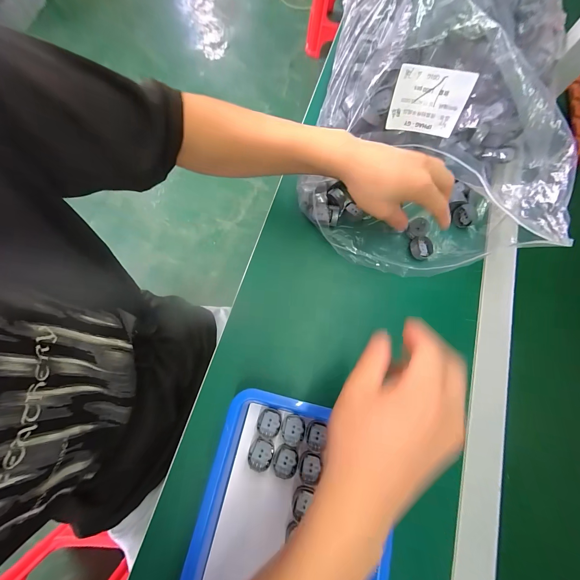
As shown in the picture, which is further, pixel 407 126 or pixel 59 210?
pixel 407 126

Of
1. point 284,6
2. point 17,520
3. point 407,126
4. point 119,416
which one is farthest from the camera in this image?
point 284,6

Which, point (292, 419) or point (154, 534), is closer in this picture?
point (292, 419)

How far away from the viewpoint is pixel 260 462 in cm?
25.8

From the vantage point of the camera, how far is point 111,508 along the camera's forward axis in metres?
0.34

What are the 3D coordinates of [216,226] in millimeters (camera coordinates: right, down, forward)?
(-341, -295, 1189)

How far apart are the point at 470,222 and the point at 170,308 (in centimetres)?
45.0

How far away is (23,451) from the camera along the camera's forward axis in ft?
0.60

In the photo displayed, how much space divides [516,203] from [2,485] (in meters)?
0.51

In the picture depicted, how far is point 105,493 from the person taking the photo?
33.0 cm

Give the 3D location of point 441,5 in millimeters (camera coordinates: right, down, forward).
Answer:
(160, -301, 271)

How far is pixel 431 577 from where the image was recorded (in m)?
0.48

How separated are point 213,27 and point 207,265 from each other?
150.2 cm

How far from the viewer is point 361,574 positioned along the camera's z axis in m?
0.14

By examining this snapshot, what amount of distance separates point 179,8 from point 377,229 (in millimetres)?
2053

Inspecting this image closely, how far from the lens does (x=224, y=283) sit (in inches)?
43.16

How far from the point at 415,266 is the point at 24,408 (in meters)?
0.40

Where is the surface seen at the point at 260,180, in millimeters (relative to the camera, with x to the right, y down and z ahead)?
(-139, -517, 1214)

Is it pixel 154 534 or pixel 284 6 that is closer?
pixel 154 534

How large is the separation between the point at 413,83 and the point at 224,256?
3.178 feet

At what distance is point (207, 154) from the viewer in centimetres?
28.5

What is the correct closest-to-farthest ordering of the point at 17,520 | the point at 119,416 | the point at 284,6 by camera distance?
1. the point at 17,520
2. the point at 119,416
3. the point at 284,6

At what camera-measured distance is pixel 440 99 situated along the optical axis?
0.950ft
